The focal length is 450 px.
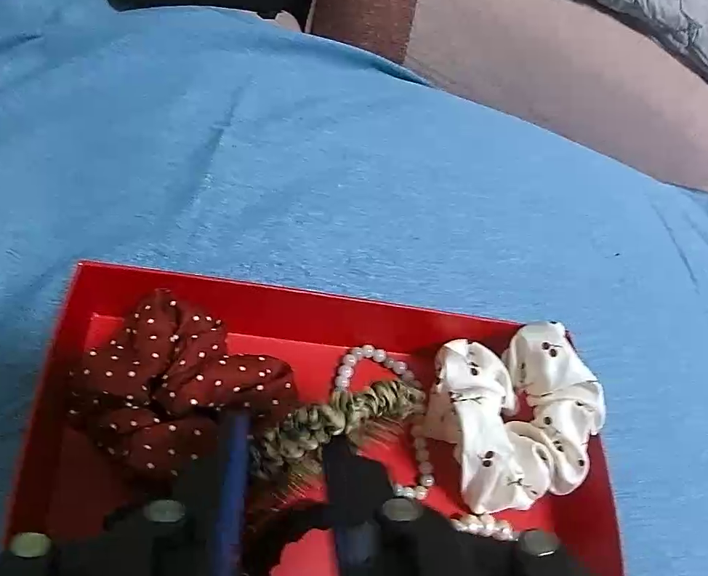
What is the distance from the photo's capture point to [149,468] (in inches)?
4.49

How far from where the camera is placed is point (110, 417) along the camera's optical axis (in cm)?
12.3

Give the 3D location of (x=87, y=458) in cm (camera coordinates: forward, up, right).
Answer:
(13.3, -6.2, -9.5)

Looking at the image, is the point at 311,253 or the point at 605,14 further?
the point at 605,14

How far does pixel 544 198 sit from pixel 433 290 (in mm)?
185

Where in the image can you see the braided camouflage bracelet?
[339,412]

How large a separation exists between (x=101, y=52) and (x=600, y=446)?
0.43m

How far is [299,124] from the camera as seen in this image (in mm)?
306

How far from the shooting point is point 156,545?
0.06 meters

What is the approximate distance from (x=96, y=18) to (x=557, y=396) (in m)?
0.46

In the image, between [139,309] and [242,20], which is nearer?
[139,309]

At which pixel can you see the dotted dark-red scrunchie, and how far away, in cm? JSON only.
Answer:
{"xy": [171, 382], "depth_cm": 13.3}

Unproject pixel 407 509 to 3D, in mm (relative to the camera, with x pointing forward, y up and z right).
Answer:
(76, -41, 11)

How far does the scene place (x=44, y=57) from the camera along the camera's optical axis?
26.7 cm

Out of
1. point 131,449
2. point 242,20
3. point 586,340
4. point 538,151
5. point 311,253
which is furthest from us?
point 538,151

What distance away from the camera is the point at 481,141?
1.276 feet

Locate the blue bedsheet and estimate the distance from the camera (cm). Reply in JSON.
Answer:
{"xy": [69, 150], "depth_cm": 22.2}

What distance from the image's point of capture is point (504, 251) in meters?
0.29

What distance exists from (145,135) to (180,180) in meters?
0.05

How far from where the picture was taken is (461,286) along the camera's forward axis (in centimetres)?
25.8
